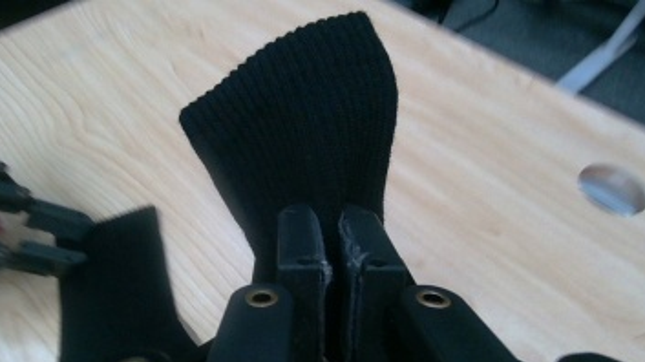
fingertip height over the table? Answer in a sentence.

I'd estimate 6.0 inches.

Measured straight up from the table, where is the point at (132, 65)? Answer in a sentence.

It's 0.0 inches up.

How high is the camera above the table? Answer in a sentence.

The camera is at 9.9 inches.

